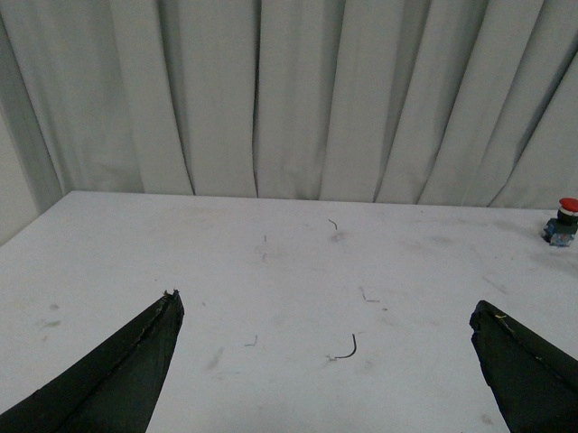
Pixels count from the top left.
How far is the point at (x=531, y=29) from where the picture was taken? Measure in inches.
The depth is 19.8 in.
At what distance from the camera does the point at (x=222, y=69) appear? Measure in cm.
The camera is 54.6 cm from the point at (x=222, y=69).
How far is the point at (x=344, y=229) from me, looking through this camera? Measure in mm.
It's 620 mm away.
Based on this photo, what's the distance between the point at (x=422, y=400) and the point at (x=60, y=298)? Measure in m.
Roughly 0.442 m.
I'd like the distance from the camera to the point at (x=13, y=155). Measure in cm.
The camera is 56.2 cm from the point at (x=13, y=155).
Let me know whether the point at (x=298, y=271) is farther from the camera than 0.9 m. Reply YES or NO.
NO
